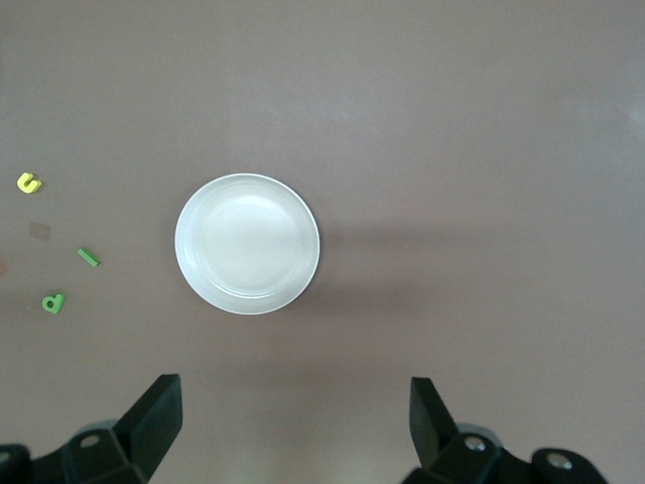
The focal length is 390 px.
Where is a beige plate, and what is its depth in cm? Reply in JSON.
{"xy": [247, 244], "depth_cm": 55.6}
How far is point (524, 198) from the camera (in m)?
0.545
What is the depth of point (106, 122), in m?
0.529
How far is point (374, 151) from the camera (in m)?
0.535
